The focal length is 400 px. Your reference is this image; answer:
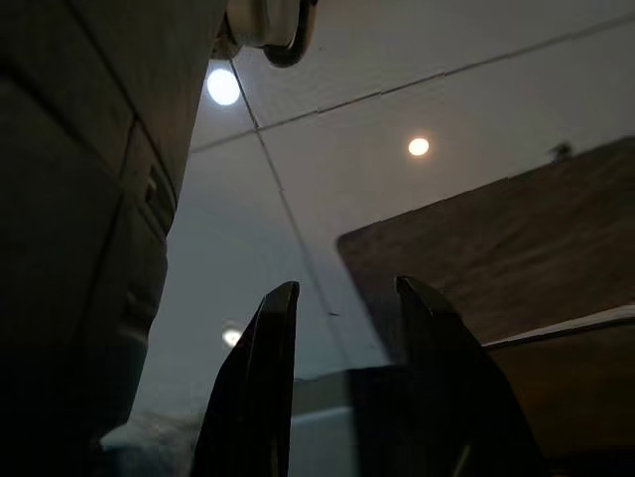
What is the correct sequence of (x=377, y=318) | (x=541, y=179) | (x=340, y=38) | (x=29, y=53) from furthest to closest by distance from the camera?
1. (x=377, y=318)
2. (x=541, y=179)
3. (x=340, y=38)
4. (x=29, y=53)

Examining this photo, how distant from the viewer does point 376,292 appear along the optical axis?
0.750 m

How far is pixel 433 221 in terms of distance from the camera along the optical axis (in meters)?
0.667

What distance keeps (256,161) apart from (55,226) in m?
0.507

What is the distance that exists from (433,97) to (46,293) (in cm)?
54.5

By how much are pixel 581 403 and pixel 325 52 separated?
0.926 metres

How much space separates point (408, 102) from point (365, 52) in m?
0.092

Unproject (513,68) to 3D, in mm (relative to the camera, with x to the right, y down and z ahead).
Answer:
(262, -217, 537)

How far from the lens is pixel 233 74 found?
0.543 meters

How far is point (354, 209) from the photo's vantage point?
2.150ft

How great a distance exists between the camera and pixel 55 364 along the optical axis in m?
0.100

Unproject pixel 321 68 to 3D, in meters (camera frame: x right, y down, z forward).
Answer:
(0.006, -0.215, 0.533)

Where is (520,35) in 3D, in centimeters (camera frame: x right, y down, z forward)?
(26.0, -25.0, 51.5)

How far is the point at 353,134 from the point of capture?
586 mm

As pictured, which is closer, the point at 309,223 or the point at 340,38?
the point at 340,38

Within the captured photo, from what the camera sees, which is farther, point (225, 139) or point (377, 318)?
point (377, 318)

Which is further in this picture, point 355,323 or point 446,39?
point 355,323

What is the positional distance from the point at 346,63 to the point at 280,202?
0.765 feet

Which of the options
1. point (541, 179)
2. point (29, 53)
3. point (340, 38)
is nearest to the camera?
point (29, 53)

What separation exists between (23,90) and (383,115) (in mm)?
507

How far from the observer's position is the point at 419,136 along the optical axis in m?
0.589

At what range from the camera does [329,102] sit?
0.559m

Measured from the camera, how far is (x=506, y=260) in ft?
2.341
